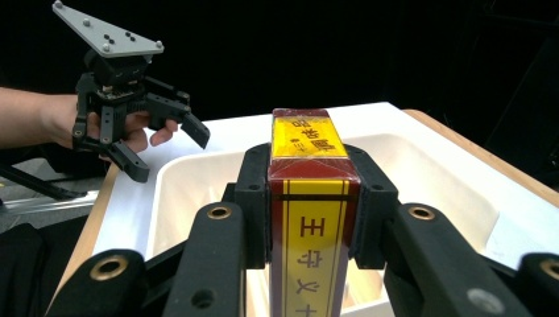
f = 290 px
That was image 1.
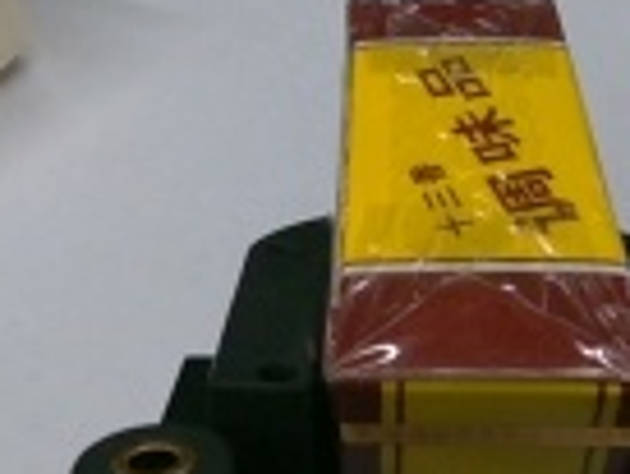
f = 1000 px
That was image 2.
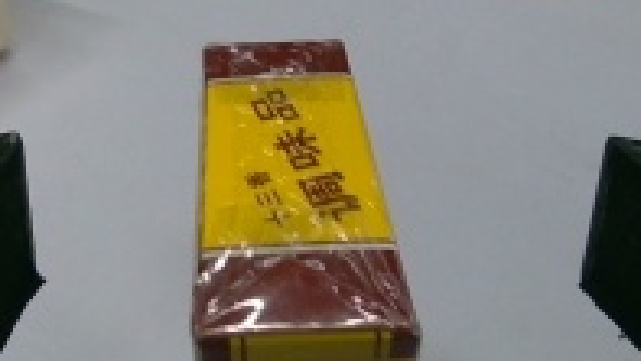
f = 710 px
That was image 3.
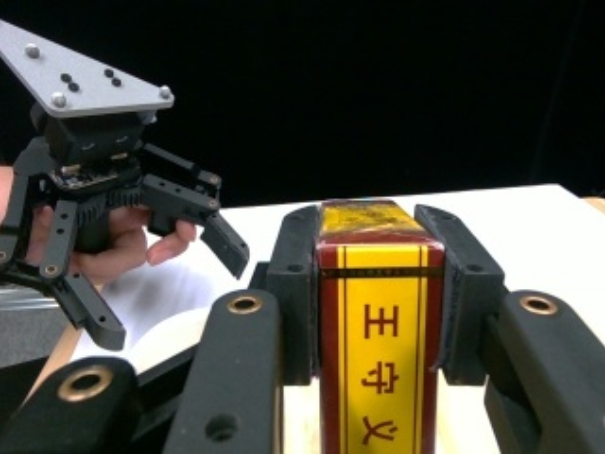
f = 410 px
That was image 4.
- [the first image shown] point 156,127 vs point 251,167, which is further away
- Point 156,127.
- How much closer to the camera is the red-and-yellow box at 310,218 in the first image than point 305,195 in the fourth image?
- 39.3 inches.
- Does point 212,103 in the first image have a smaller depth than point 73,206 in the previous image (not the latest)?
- No.
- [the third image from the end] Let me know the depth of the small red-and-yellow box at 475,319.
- 3.1 inches.
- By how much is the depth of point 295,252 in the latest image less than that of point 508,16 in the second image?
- 1.4 inches.
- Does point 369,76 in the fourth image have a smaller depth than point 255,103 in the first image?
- Yes.
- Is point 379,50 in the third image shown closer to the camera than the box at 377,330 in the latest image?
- No.
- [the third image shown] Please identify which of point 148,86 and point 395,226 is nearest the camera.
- Point 395,226.
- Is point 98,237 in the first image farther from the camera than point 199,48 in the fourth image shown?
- No.
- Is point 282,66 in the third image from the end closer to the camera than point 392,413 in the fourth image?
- No.
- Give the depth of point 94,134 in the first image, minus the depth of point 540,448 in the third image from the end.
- 7.8 inches.
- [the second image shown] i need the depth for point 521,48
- 4.4 inches.
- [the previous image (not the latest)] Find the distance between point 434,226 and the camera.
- 10.3 inches.
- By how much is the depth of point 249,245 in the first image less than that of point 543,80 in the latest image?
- 34.9 inches.
